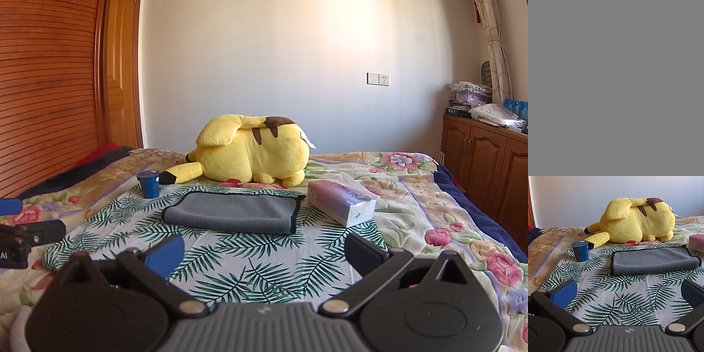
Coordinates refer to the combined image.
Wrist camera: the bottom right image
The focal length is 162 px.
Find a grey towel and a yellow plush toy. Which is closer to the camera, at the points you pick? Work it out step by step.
Grey towel: at (653, 261), depth ~ 54.3 cm
Yellow plush toy: at (635, 225), depth ~ 77.0 cm
Depths: 54.3 < 77.0
Closer: grey towel
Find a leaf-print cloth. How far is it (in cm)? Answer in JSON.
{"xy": [628, 295], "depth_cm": 39.6}
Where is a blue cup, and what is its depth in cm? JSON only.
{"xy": [580, 252], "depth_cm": 57.2}
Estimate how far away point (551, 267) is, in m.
0.565
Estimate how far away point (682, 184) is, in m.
1.678
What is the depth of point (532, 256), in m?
0.615
